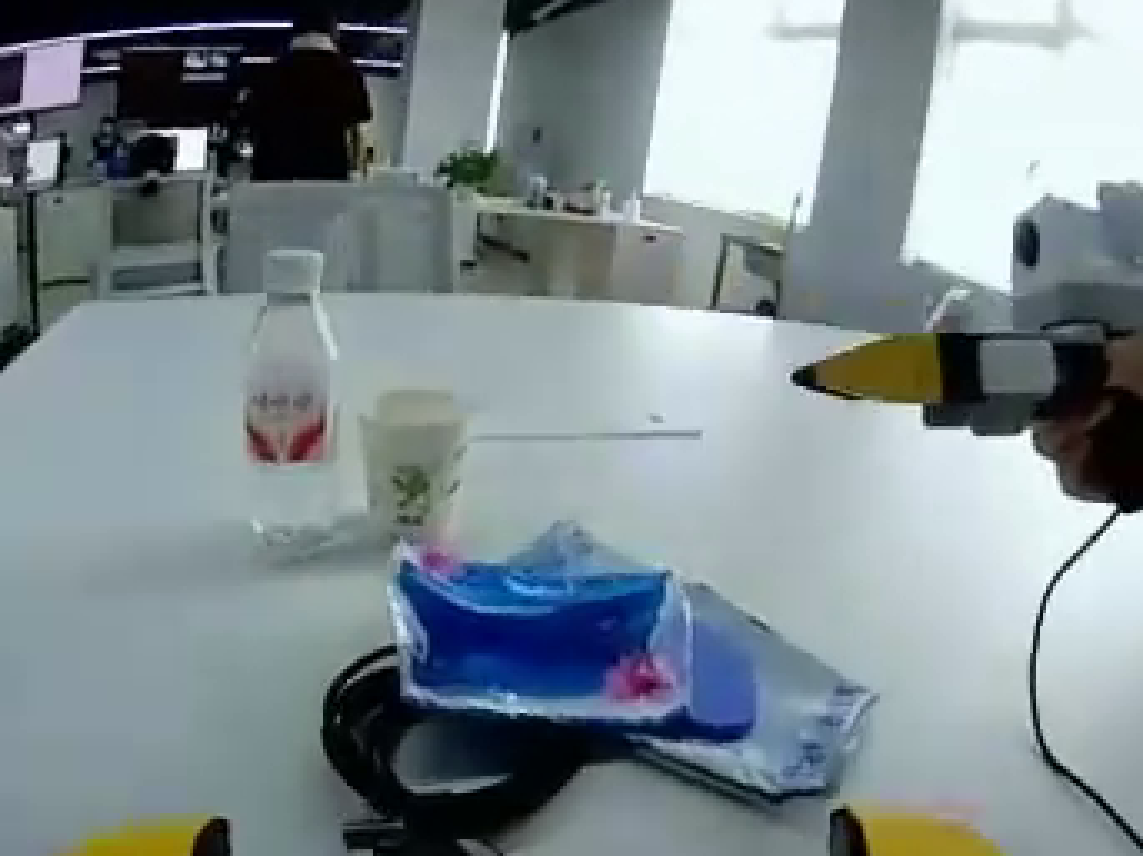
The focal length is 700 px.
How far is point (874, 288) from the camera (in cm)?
268.6
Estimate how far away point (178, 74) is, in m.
2.537
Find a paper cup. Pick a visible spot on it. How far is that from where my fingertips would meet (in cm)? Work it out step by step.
Where the fingertips would meet: at (516, 784), depth ~ 12.4 cm
Paper cup: at (414, 437), depth ~ 39.7 cm
Ahead = object depth - fingertip depth = 39.7 - 12.4 = 27.3 cm
Right of the fingertips ~ -6.3 cm
Down from the fingertips ~ -9.4 cm
Distance = sqrt(ahead**2 + right**2 + down**2) = sqrt(27.3**2 + (-6.3)**2 + (-9.4)**2) = 29.6 cm
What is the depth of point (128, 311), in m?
0.897
